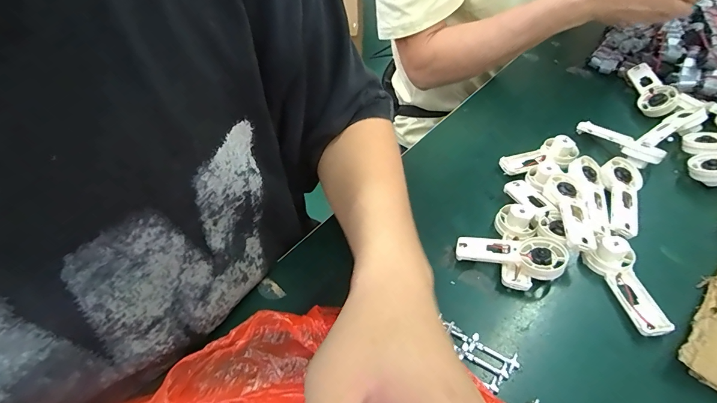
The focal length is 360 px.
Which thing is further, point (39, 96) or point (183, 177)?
point (183, 177)

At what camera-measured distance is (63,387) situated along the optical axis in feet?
0.692

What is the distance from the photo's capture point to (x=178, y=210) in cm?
23.1

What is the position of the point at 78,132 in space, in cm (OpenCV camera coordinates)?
(-12.9, -3.2, 16.8)

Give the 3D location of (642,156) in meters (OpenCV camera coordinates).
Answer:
(0.311, -0.049, 0.398)

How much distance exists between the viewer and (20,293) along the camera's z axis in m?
0.182

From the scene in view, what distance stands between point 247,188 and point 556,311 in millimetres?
292

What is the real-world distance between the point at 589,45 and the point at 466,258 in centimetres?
49.7

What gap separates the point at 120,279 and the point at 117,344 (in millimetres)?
44

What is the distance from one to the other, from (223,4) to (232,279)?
0.669 ft

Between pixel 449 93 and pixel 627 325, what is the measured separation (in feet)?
1.612

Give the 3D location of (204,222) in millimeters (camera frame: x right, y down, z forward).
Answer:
(-109, 15, 256)

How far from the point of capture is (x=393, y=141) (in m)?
0.343

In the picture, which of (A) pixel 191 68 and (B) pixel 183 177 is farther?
(B) pixel 183 177

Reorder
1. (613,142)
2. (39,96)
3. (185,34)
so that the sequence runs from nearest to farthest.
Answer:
(39,96), (185,34), (613,142)

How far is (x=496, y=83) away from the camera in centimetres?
60.1

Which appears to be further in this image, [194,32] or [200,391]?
[200,391]

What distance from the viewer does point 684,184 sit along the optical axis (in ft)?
1.327

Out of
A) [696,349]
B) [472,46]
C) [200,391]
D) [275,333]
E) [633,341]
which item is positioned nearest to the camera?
[200,391]

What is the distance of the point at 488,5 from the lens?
55.0 cm

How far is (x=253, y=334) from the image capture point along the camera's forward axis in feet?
0.780

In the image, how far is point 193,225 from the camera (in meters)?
0.249

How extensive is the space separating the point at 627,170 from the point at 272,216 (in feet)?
1.211
